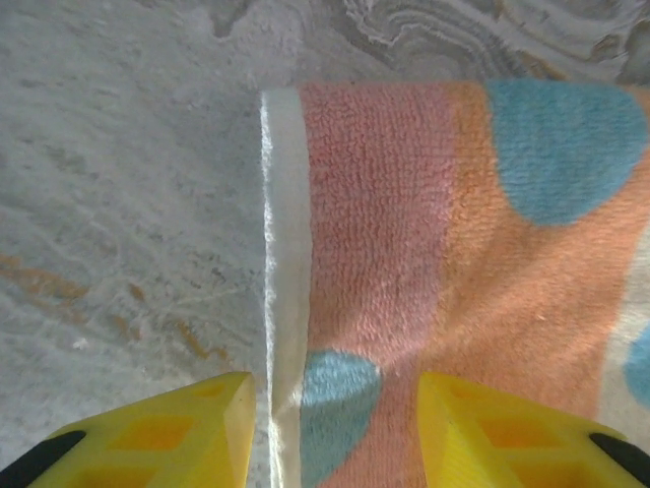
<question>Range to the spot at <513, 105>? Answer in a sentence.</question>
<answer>The estimated depth of the spot at <513, 105> from the camera is 92 millimetres.</answer>
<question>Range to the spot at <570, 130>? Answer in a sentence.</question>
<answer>The estimated depth of the spot at <570, 130> from the camera is 95 millimetres.</answer>
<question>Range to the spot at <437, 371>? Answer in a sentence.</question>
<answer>The estimated depth of the spot at <437, 371> from the camera is 107 millimetres.</answer>
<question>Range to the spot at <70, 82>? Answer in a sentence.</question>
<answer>The estimated depth of the spot at <70, 82> from the camera is 82 millimetres.</answer>
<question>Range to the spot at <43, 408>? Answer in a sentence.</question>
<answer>The estimated depth of the spot at <43, 408> from the camera is 96 millimetres.</answer>
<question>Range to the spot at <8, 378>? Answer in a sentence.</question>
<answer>The estimated depth of the spot at <8, 378> from the camera is 93 millimetres.</answer>
